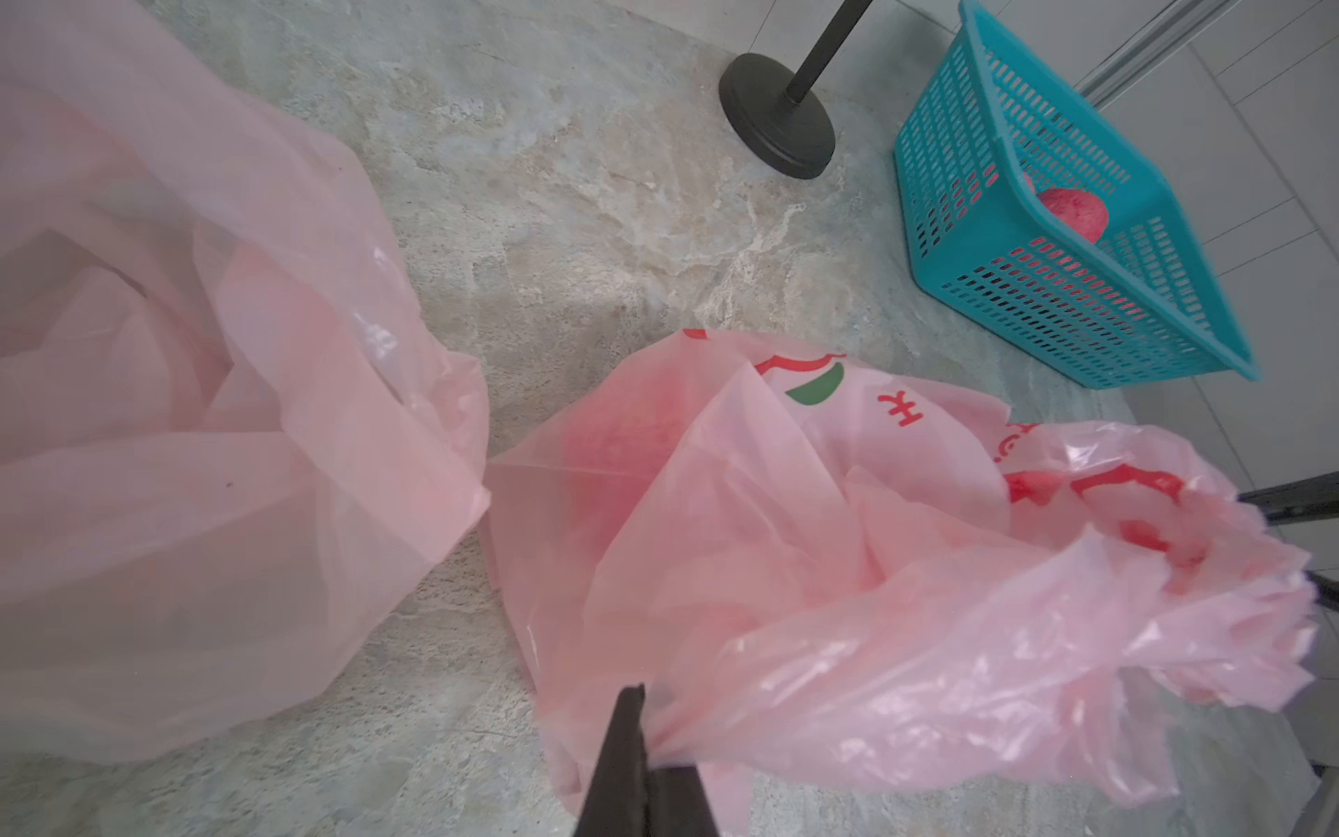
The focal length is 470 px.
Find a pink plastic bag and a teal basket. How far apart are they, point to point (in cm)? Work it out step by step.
Pink plastic bag: pixel (155, 608), depth ~ 14.4 cm
Teal basket: pixel (1118, 309), depth ~ 38.2 cm
Gap in the image plane ~ 55.3 cm
Depth gap = 38.2 - 14.4 = 23.8 cm
Straight-line distance = sqrt(gap in the image plane**2 + depth gap**2) = sqrt(55.3**2 + 23.8**2) = 60.2 cm
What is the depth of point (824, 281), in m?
0.353
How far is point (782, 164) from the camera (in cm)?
37.4
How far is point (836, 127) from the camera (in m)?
0.445
